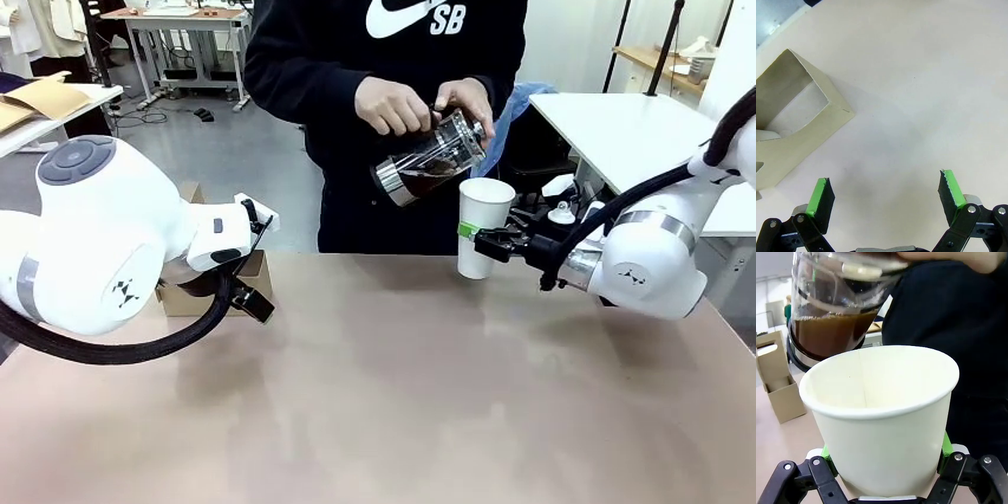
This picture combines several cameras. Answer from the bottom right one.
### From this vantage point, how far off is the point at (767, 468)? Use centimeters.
29.4 cm

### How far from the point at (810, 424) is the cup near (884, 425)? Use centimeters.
41.8 cm

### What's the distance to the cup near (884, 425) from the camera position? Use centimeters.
7.1 cm

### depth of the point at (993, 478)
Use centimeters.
7.6 cm

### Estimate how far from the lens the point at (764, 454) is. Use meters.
0.332 m

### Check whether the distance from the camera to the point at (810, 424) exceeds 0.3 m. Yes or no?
yes

